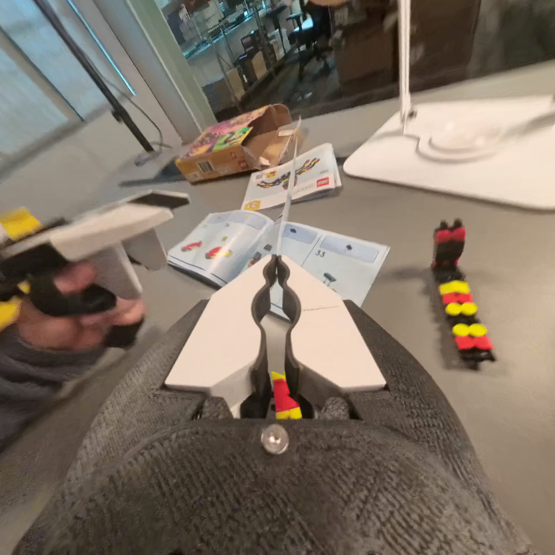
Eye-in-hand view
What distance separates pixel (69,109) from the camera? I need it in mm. Depth: 2314 millimeters.
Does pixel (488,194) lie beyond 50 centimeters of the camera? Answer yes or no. no
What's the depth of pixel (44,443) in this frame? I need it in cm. Around 21.4 centimeters.
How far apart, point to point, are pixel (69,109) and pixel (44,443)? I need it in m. Roughly 3.338 meters in a straight line.
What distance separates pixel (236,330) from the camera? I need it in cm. 8.2 centimeters or so.
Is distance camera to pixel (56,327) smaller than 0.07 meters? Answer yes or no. no
